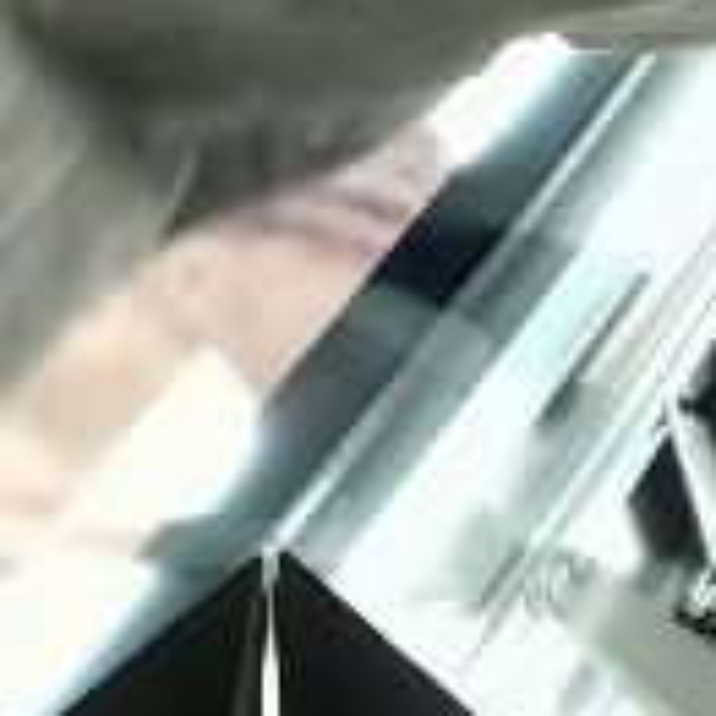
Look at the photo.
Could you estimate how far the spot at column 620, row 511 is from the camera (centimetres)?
63.3 centimetres
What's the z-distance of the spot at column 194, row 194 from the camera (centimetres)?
41.1 centimetres
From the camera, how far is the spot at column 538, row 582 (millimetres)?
570 millimetres
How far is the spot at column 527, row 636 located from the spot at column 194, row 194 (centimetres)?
26.8 centimetres
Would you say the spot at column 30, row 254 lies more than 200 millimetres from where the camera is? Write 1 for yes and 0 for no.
1
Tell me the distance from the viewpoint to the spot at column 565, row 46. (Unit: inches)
21.7 inches
